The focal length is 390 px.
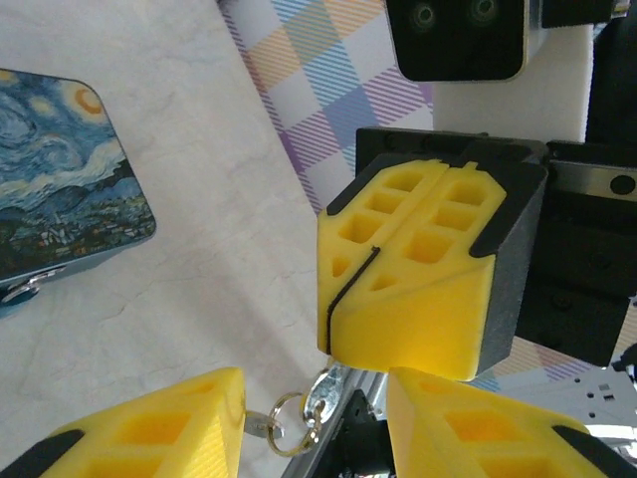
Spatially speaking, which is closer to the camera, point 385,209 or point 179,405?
point 179,405

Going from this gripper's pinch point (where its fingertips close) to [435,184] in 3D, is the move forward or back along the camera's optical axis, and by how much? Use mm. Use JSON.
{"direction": "forward", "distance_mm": 18}

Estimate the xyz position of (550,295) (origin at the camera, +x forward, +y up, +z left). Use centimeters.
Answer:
(12.8, -1.8, -7.9)

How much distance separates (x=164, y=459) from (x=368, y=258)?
59mm

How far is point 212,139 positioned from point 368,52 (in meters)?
0.349

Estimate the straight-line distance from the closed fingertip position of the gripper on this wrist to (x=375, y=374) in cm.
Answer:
64.6

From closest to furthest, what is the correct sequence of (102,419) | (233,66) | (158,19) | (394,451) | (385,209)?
(102,419) < (394,451) < (385,209) < (158,19) < (233,66)

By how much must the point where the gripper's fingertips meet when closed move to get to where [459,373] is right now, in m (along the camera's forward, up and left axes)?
(0.001, 0.003, -0.035)

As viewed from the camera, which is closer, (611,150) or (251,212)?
(611,150)

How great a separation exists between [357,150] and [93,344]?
0.265 meters

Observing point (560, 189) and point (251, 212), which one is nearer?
point (560, 189)

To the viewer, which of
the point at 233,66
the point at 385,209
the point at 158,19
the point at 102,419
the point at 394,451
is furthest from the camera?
the point at 233,66

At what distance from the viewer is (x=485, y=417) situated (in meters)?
0.072

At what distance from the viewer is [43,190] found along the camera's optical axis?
235 mm

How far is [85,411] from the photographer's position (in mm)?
280

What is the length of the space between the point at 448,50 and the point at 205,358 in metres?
0.358

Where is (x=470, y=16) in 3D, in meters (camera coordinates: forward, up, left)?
(0.110, 0.064, -0.045)

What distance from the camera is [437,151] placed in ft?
0.447

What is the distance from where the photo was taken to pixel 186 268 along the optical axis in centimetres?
41.3

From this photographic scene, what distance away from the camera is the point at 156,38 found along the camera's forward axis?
20.28 inches

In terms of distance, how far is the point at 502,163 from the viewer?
110 mm

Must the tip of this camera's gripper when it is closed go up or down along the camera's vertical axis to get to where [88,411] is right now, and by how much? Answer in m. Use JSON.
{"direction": "down", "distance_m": 0.090}

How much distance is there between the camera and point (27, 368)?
26.0 cm

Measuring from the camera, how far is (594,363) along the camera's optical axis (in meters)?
0.125

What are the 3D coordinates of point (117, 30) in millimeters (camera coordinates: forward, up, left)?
(456, 248, 230)

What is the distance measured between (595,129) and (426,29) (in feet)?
0.323

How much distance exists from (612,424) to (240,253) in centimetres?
42.6
